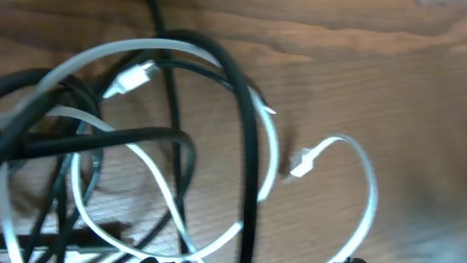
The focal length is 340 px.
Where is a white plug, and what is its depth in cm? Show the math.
Position in the image: (138, 75)
Endpoints: (106, 91), (156, 66)
Size in the image = √((156 - 106)² + (91 - 66)²) = 56 px
True size ≈ 2.9 cm
Depth = focal length · true size / size in the image = 340 · 2.9 / 56 = 17.6 cm
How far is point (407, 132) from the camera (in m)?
0.27
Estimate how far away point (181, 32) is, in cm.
18.7
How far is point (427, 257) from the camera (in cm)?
30.4
